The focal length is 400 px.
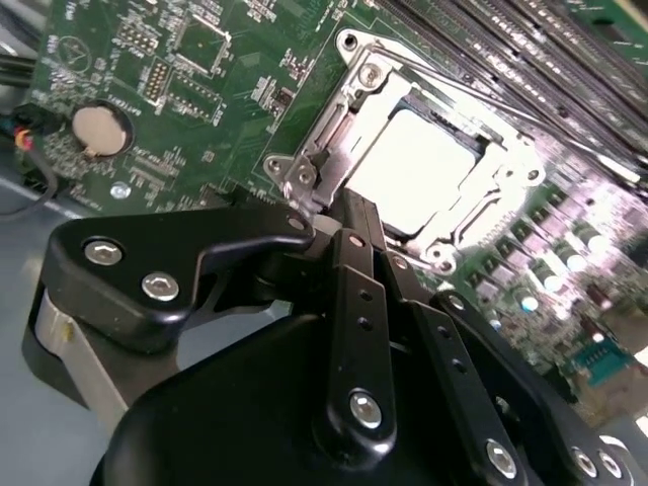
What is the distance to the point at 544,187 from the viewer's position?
0.566 feet

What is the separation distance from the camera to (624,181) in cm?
16.3

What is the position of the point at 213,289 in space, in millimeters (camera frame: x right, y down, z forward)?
(-26, 12, 97)

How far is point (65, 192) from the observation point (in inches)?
6.91

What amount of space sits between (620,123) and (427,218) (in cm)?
8.2

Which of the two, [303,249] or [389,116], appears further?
[389,116]

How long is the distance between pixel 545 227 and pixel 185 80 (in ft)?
0.530

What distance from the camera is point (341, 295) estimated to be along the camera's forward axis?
88mm

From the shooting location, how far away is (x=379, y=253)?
123mm

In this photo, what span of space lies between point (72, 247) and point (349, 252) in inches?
2.57

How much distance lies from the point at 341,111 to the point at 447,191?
5.5cm

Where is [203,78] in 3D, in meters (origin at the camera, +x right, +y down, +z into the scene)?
(-0.045, -0.062, 0.152)

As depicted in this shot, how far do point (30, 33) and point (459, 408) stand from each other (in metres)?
0.199

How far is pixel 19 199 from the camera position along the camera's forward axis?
16.5 centimetres

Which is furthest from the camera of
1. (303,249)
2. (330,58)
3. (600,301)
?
(600,301)

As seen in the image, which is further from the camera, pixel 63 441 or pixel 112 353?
pixel 63 441

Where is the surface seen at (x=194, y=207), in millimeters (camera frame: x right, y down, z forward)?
(-57, -15, 180)

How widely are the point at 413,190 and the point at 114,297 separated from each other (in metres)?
0.126

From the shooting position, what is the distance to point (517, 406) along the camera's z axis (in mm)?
91

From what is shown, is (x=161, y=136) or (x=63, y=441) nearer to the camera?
(x=161, y=136)

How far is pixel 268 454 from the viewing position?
0.188ft

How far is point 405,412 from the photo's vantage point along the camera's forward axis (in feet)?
0.245

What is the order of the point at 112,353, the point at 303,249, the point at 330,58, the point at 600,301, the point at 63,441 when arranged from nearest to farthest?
1. the point at 112,353
2. the point at 303,249
3. the point at 330,58
4. the point at 600,301
5. the point at 63,441
